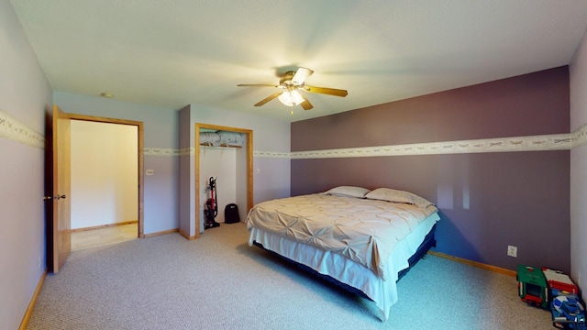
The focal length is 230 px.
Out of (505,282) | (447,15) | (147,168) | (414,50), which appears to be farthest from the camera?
(147,168)

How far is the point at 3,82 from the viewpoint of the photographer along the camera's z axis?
1.49m

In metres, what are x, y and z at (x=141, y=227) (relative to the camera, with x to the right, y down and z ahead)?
(-2.62, 1.08, 3.94)

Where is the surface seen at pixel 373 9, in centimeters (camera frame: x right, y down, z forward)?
(55, -107, 157)

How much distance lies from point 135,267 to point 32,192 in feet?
4.36

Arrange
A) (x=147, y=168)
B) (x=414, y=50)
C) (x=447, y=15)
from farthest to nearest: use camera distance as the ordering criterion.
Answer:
1. (x=147, y=168)
2. (x=414, y=50)
3. (x=447, y=15)

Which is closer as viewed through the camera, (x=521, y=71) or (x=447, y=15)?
(x=447, y=15)

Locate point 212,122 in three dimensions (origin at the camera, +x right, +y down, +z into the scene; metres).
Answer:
(-1.47, -0.77, 4.14)

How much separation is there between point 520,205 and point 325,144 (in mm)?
3039

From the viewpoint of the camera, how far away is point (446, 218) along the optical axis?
3184mm

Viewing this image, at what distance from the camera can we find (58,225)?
271cm

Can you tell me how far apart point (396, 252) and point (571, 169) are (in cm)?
208

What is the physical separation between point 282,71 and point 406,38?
1.26 meters

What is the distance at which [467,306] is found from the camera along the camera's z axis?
2.08m

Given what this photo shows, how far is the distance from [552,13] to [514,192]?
1938mm

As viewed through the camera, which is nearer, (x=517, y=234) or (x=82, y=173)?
(x=517, y=234)

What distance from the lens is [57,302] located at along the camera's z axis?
2121 mm

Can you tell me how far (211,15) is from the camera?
163cm

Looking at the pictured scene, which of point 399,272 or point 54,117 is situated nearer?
point 399,272

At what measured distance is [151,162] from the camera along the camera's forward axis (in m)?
4.05

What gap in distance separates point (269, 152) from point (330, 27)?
3.51m

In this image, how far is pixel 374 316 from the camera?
1954mm

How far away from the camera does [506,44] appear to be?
2008mm
